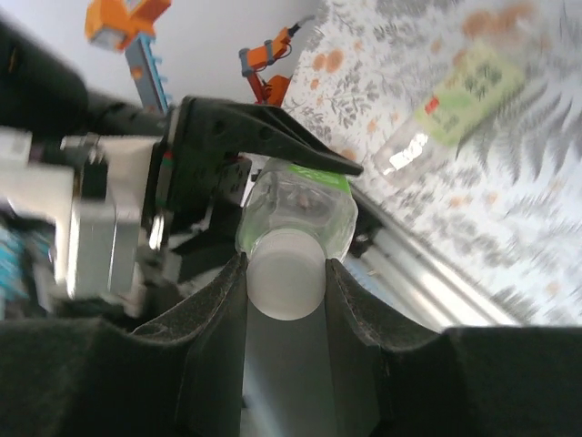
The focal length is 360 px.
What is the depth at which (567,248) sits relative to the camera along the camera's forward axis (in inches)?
13.08

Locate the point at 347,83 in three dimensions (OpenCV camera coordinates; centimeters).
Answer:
(8.9, -21.6, 57.8)

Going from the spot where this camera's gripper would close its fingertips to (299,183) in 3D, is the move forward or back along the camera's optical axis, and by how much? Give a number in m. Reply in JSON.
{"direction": "forward", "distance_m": 0.039}

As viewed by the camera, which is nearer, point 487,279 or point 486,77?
point 486,77

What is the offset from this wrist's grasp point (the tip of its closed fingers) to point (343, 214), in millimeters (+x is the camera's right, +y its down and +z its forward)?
(29, -21, 42)

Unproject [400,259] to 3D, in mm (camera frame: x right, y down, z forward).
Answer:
(144, 57, 477)

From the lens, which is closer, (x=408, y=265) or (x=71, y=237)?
(x=71, y=237)

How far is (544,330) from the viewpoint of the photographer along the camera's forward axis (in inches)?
1.35

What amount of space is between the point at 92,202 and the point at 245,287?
6.6 cm

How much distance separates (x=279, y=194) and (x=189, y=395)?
0.418ft

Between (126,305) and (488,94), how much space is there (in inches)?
48.75

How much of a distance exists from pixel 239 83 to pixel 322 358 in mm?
544

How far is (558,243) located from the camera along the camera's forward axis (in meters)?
0.338

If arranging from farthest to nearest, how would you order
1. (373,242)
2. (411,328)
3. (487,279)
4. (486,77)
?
1. (373,242)
2. (487,279)
3. (486,77)
4. (411,328)

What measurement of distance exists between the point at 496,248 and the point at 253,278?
337 mm

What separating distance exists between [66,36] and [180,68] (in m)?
0.177

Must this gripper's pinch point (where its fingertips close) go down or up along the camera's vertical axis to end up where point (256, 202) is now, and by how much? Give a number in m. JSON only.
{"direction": "up", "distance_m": 0.027}

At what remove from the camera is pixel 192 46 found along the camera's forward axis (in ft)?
2.100

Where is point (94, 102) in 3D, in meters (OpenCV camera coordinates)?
(-0.122, -0.070, 0.218)

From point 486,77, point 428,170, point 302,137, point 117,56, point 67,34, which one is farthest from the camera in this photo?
point 117,56

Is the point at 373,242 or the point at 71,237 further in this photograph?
the point at 373,242

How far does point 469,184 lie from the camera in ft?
1.345

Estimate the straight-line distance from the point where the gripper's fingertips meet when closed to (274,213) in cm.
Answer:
3.4

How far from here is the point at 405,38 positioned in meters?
0.494

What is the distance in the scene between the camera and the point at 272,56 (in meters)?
0.728

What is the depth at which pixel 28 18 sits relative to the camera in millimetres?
523

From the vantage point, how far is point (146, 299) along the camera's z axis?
49.41 inches
